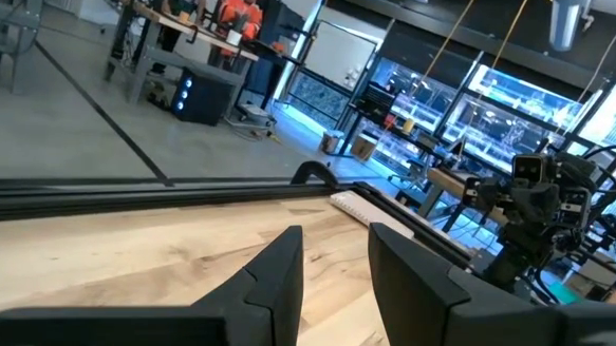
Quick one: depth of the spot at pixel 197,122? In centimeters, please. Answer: Approx. 376.9cm.
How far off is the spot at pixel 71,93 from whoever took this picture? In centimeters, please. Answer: Approx. 291.7cm.
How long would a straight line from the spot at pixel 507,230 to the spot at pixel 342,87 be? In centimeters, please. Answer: Approx. 467.3cm.
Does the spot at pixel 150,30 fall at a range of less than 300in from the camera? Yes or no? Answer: Yes.
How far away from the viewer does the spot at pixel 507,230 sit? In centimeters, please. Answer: Approx. 68.2cm.
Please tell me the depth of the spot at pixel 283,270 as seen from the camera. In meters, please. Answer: Approx. 0.072m.
